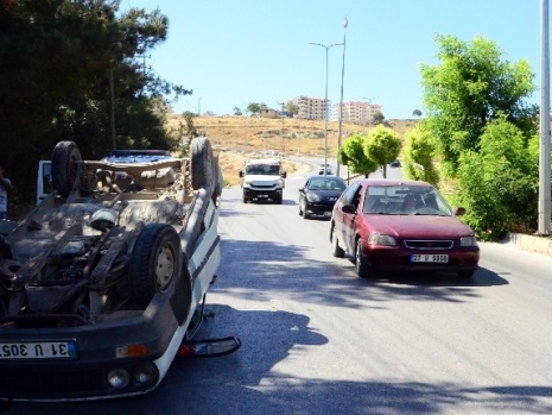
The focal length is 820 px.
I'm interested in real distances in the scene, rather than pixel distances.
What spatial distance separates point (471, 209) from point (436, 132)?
10.3 feet

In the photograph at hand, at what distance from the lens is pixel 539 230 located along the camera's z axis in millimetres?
17942

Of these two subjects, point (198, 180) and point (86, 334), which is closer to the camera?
point (86, 334)

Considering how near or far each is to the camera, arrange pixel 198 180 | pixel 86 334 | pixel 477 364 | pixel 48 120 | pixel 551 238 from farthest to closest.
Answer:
1. pixel 48 120
2. pixel 551 238
3. pixel 198 180
4. pixel 477 364
5. pixel 86 334

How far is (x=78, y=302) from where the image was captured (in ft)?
19.9

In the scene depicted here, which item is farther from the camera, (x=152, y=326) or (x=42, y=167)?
(x=42, y=167)

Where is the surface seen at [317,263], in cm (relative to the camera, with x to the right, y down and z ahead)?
(73, 97, 1427)

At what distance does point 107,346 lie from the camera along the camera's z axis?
5.50 metres

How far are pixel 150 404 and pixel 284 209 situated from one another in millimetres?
27826

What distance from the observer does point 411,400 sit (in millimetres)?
5905

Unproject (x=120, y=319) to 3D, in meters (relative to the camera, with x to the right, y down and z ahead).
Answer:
(-1.09, 0.78, 5.79)

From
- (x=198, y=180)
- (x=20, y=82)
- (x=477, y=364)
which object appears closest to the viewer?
(x=477, y=364)

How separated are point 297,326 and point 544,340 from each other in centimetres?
248

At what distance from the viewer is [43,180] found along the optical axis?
16.1 m

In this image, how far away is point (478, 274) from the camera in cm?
1287

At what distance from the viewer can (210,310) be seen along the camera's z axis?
30.8 ft

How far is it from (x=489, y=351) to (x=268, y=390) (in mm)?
2367

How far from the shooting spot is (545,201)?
58.0 ft

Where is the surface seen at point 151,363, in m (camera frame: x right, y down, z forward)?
(-0.85, 1.07, 5.66)

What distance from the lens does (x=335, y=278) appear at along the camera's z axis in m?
12.3

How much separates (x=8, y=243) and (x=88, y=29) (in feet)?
31.8

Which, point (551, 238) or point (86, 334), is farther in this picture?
point (551, 238)

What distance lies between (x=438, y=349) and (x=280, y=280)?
4.75m
